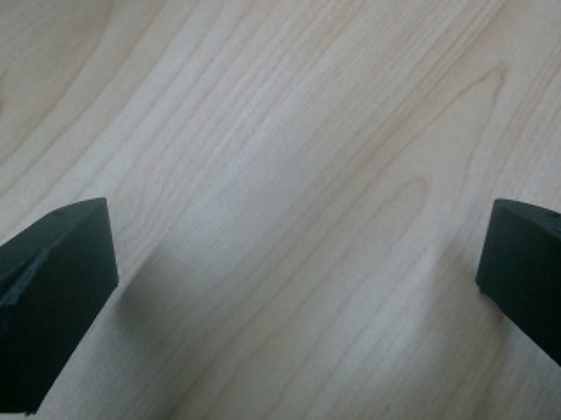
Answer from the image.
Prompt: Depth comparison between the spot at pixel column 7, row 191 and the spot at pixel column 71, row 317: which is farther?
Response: spot at pixel column 7, row 191

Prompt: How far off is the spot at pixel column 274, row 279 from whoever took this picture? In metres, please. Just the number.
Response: 0.134

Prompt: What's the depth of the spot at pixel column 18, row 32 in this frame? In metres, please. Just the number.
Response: 0.167

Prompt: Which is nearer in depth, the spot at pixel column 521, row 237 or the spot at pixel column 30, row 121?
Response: spot at pixel column 521, row 237

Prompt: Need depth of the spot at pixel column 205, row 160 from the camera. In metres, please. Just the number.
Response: 0.147

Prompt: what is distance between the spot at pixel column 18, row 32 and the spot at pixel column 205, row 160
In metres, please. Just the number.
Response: 0.112

